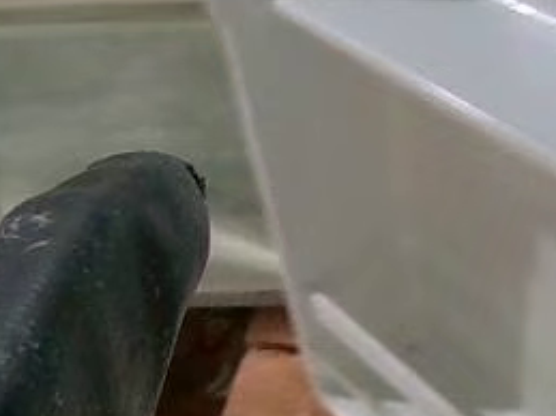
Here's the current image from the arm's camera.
For this image, determine the depth of the point at column 26, row 303. Answer in a sentence.
Seen from the camera, the point at column 26, row 303 lies at a depth of 69 millimeters.
What is the distance between the camera and the point at column 108, row 320? Answer in a sentence.
The camera is separated from the point at column 108, row 320 by 79 millimeters.
Please tell me the depth of the point at column 327, row 391 as seen from the camera. Answer in a sentence.
The estimated depth of the point at column 327, row 391 from the camera is 617 millimeters.
Range to the point at column 288, row 144? Answer in a sentence.
The z-distance from the camera to the point at column 288, row 144 is 474 millimeters.
What is the true 3D distance from the point at column 434, row 39 to the point at column 387, row 288? Answer in a sentence.
Measured point to point, the point at column 434, row 39 and the point at column 387, row 288 are 258 millimeters apart.
What's the range from the camera to the point at column 361, row 359? Answer in a sentence.
The image puts the point at column 361, row 359 at a depth of 557 millimeters.
